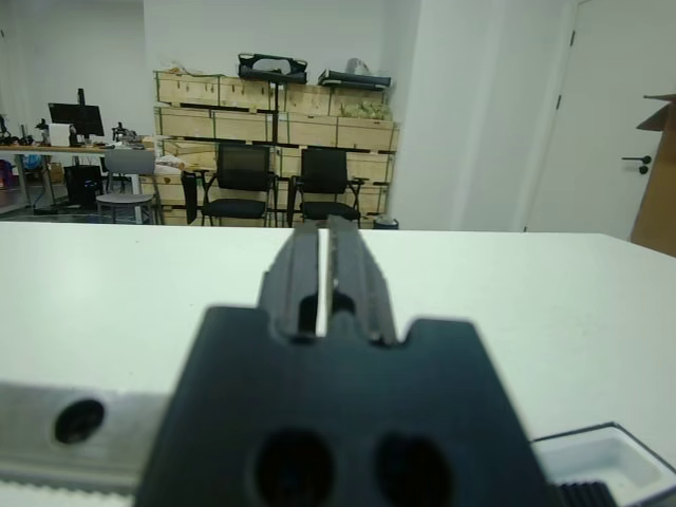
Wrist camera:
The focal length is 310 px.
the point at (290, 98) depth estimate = 2431 millimeters
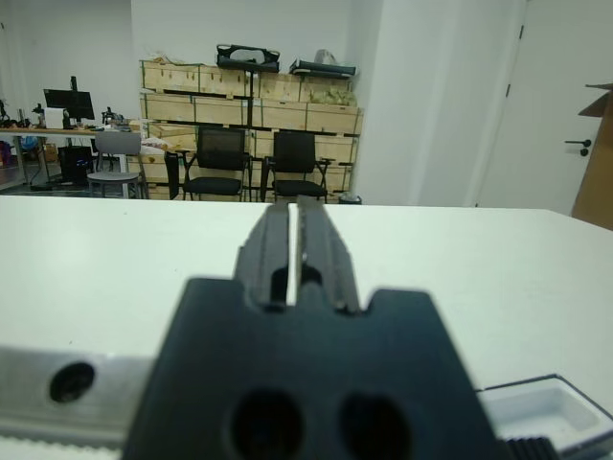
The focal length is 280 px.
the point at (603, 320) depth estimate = 295 millimeters
